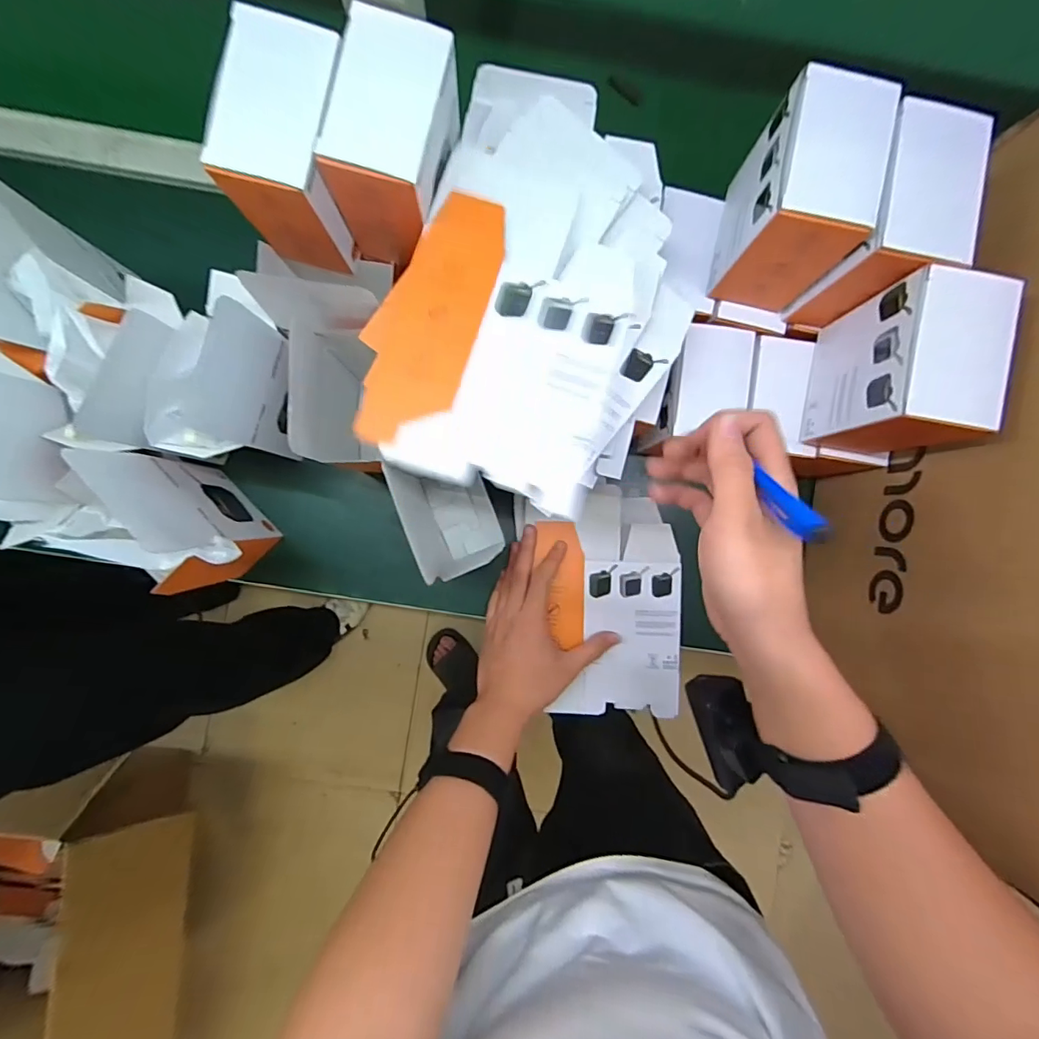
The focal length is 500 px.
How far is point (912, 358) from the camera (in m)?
0.33
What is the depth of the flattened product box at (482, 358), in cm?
34.6
